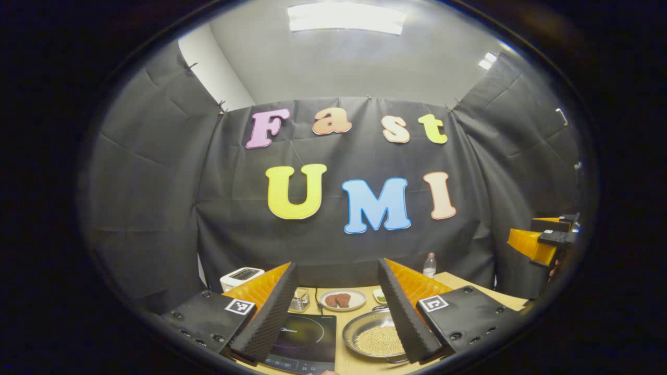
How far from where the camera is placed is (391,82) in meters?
1.931

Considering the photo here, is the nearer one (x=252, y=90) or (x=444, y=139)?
(x=444, y=139)

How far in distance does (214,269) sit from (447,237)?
146.0cm

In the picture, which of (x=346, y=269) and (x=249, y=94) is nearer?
(x=346, y=269)

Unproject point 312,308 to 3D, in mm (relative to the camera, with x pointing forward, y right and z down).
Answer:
(553, -91, 591)

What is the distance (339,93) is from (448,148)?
209.8cm

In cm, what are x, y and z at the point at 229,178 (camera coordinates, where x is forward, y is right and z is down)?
(91.2, -66.2, -8.0)

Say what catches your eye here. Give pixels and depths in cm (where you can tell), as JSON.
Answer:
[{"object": "small green dish", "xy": [380, 297]}, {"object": "wire basket", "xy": [299, 299]}, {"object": "induction cooktop", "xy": [305, 338]}, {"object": "white toaster", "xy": [241, 277], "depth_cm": 53.0}, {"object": "pot", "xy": [375, 338]}, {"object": "water bottle", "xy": [430, 264]}]

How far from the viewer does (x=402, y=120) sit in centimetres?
101.6

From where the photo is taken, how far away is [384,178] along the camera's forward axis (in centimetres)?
92.6

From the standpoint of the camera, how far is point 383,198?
88.8cm

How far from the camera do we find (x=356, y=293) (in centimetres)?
66.7

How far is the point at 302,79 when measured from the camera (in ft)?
6.589

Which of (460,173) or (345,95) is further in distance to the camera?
(345,95)

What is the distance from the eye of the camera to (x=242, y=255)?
799 mm

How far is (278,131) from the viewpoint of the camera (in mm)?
1020

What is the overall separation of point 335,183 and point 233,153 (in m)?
0.733

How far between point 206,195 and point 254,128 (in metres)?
0.616
